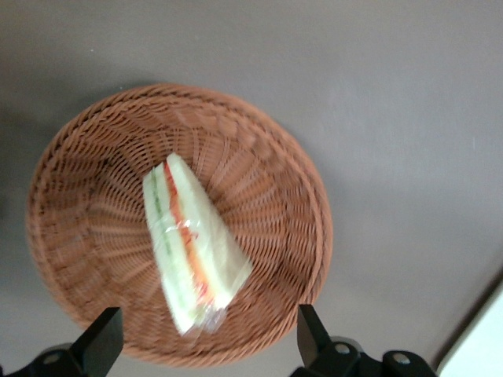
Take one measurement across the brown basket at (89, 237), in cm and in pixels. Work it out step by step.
Actual size ≈ 28.8 cm
Edges: (49, 145), (310, 302)
Apparent size = sqrt((310 - 49)^2 + (302 - 145)^2) = 305 px
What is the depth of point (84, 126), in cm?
26.0
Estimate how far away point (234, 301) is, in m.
0.360
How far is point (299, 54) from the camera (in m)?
0.300
